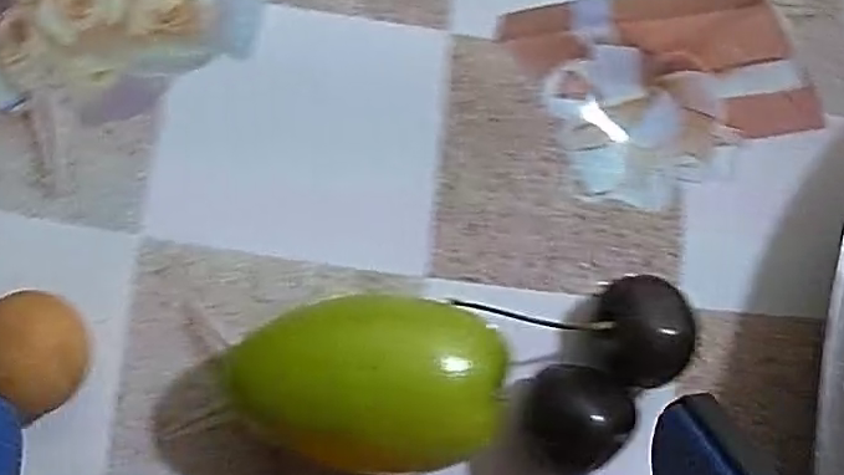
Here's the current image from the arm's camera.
1. Need depth of the black ball at x=576, y=414 from the camera. Give it in centimetres. Leave out the unit.
14.7
2. Need depth of the green fruit at x=362, y=381 from the camera. Give it in centimetres. Leave out the unit.
13.6
3. How big is the green fruit at x=362, y=381 along its longest side? Give it in centimetres. Leave out the unit.
5.3
